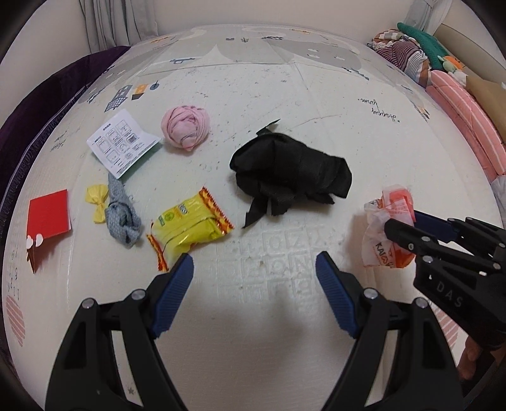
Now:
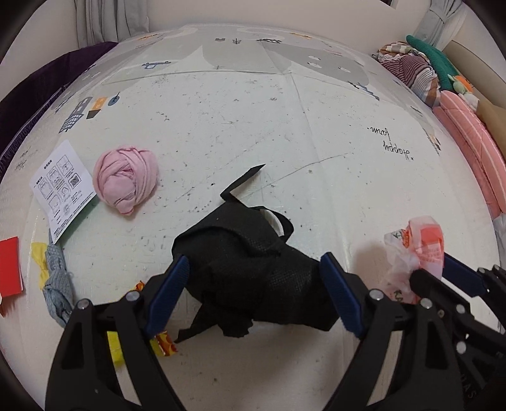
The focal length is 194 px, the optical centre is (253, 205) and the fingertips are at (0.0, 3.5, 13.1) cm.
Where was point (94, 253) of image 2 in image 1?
[156, 181]
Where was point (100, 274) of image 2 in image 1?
[163, 194]
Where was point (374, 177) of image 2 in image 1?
[364, 129]
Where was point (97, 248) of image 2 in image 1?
[160, 178]
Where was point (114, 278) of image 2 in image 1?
[176, 194]
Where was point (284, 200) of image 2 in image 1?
[299, 138]
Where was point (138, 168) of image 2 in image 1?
[198, 117]
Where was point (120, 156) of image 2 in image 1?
[186, 109]
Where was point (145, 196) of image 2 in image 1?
[202, 138]
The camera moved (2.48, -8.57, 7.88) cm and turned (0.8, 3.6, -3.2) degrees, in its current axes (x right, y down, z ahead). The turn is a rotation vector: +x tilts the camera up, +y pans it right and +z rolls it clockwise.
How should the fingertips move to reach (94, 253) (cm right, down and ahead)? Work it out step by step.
Match in image 1: (156, 181)
Lens distortion: too large to triangulate
Estimated depth ≈ 14.4 cm
Right of the camera ≈ -16.4 cm
Down from the camera ≈ 5.0 cm
From the fingertips = (right, down, depth) − fingertips = (-16.4, 5.0, 14.4) − (0.0, 3.5, 13.1) = (-16.4, 1.5, 1.3) cm
Between the fingers? no
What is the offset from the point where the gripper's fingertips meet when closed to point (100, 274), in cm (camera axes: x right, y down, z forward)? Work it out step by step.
Match in image 1: (163, 194)
Lens distortion: too large to triangulate
Estimated depth ≈ 13.7 cm
Right of the camera ≈ -15.1 cm
Down from the camera ≈ 6.8 cm
From the fingertips = (right, down, depth) − fingertips = (-15.1, 6.8, 13.7) − (0.0, 3.5, 13.1) = (-15.1, 3.3, 0.6) cm
Between the fingers? no
